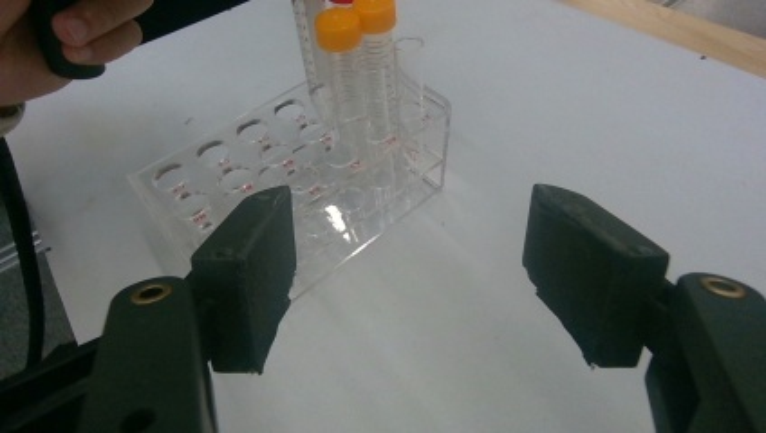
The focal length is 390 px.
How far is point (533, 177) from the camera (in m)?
0.271
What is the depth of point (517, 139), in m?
0.293
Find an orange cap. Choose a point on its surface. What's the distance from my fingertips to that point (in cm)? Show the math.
Where the fingertips would meet: pixel (413, 239), depth ≈ 11.2 cm
Orange cap: pixel (338, 27), depth ≈ 17.4 cm
Forward = object depth − fingertip depth = 17.4 − 11.2 = 6.2 cm
Right of the fingertips ≈ -2.8 cm
Down from the fingertips ≈ -9.0 cm
Distance = √(forward² + right² + down²) = √(6.2² + (-2.8)² + (-9.0)²) = 11.3 cm
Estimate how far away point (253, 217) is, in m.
0.086
